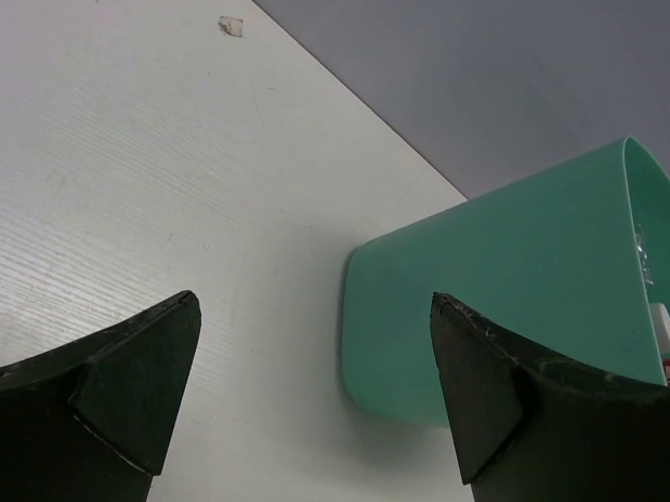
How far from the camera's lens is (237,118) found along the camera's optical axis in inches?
15.54

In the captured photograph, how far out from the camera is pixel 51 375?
0.241 feet

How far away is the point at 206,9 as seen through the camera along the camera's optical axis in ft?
1.309

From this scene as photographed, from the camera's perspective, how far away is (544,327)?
0.258 metres

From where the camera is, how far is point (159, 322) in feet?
0.374

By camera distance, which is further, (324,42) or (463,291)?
(324,42)

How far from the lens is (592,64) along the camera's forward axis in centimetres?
42.7

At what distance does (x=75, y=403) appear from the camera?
0.251ft

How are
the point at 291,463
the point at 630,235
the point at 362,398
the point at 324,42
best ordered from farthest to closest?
the point at 324,42
the point at 362,398
the point at 291,463
the point at 630,235

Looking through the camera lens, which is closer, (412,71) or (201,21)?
(201,21)

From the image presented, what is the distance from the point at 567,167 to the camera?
0.286 metres

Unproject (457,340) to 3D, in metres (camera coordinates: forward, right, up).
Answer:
(0.118, 0.034, -0.025)

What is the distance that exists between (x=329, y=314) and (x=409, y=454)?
0.579ft

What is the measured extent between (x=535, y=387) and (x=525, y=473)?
0.018 metres

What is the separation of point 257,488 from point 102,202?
9.64 inches

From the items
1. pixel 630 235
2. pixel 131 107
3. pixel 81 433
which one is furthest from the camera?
pixel 131 107

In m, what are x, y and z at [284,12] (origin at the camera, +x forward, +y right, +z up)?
(0.448, -0.054, 0.253)

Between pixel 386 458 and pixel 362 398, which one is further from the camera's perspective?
pixel 386 458

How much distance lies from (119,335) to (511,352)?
0.089m

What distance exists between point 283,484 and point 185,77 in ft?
1.161

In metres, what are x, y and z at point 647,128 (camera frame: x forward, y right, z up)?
(0.475, 0.349, 0.137)

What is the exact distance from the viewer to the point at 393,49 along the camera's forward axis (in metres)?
0.459

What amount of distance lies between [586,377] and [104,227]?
0.306 m
